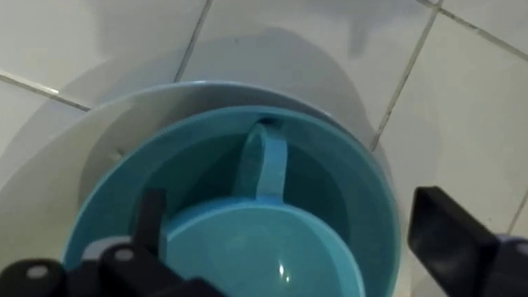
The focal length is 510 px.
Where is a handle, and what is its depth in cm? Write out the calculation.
Pixel: (261, 174)
Opposite edges: (257, 199), (267, 124)
Size in the image = √((267 − 257)² + (199 − 124)²) = 76 px
True size ≈ 3.0 cm
Distance = focal length × true size ÷ size in the image = 510 × 3.0 ÷ 76 = 20.1 cm
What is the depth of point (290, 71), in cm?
25.1
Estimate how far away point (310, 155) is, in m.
0.217
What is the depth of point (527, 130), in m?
0.296
